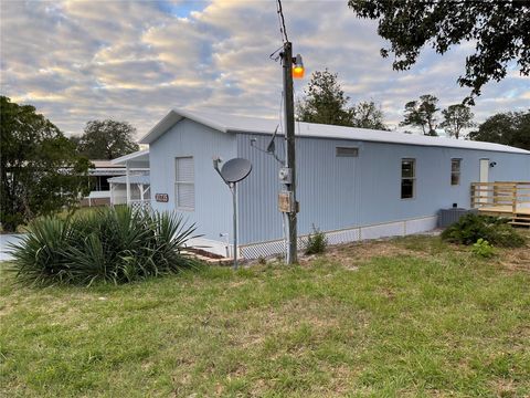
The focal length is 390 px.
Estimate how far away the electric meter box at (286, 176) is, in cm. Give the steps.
Endpoints: (285, 166), (285, 184)
True size ~ 27.8 cm
Size in pixels = 184 - 166 = 18 px
Depth = focal length * true size / size in pixels = 390 * 27.8 / 18 = 602.3 cm
